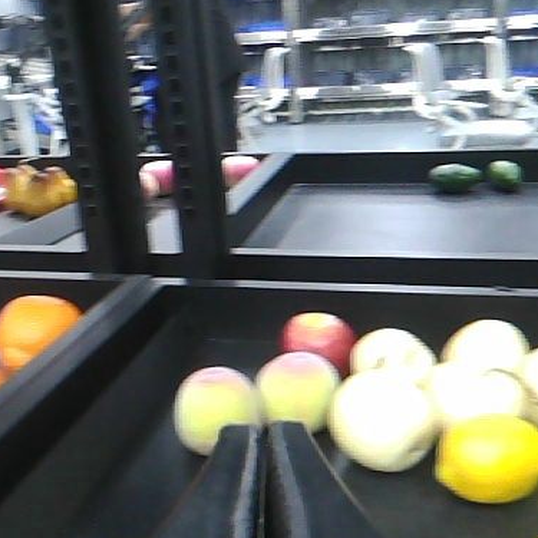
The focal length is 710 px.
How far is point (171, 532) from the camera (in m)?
0.082
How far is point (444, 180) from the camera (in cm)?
142.6
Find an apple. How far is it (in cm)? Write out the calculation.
Pixel: (218, 396)
Edges: (175, 427), (253, 385)
Apparent span = sqrt((253 - 175)^2 + (427 - 385)^2) = 89 px
Actual span ≈ 7.7 cm
Depth = focal length * actual span / apparent span = 710 * 7.7 / 89 = 61.4 cm
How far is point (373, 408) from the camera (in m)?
0.572
